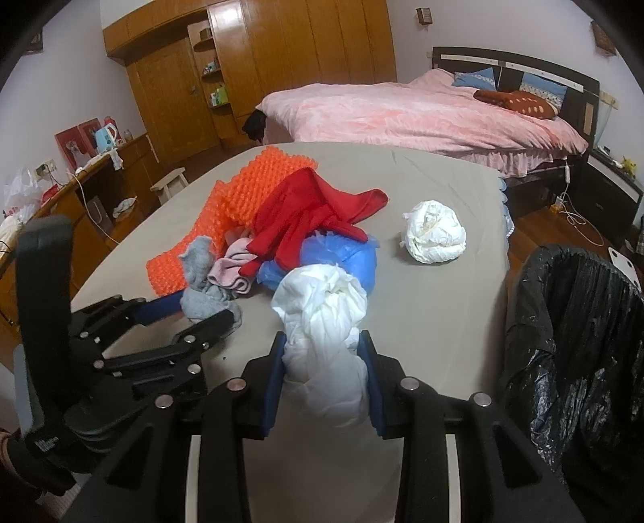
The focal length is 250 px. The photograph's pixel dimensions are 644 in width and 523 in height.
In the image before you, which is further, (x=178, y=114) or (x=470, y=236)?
(x=178, y=114)

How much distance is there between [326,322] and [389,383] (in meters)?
0.038

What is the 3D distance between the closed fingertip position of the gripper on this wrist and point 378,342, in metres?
0.048

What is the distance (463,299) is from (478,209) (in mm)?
147

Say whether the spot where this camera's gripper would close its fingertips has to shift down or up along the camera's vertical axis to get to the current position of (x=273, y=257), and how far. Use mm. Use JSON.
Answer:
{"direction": "up", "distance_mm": 49}

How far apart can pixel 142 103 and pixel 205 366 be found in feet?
13.023

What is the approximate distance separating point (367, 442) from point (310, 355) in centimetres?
6.9

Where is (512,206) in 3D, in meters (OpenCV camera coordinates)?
(0.883, -0.314, 0.866)

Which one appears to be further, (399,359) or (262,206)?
(262,206)

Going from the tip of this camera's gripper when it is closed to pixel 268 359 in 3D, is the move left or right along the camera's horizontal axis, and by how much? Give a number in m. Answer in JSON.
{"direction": "left", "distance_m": 0.022}

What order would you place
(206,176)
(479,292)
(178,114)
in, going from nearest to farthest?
1. (479,292)
2. (206,176)
3. (178,114)

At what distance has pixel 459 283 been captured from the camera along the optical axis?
0.181 meters

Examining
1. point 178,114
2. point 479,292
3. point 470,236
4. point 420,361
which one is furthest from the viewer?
point 178,114

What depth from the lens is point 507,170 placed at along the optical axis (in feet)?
2.447

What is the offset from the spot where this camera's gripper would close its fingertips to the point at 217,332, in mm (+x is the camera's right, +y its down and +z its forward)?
(-71, 2, 23)

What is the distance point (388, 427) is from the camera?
0.204ft

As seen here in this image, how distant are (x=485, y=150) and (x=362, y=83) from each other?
114.52 inches

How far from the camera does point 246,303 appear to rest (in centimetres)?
20.2

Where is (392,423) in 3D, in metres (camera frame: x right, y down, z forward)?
(0.021, 0.044, 0.062)

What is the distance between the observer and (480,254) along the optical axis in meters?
0.199

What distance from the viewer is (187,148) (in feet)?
9.424

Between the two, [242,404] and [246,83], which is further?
[246,83]

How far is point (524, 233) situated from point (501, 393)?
1.210m

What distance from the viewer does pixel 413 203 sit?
27.0 centimetres

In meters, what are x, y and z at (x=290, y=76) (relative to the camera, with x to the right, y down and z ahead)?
(-0.395, -2.430, 2.299)

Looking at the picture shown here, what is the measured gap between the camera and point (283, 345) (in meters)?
0.106

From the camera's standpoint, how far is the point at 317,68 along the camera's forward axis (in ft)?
7.591
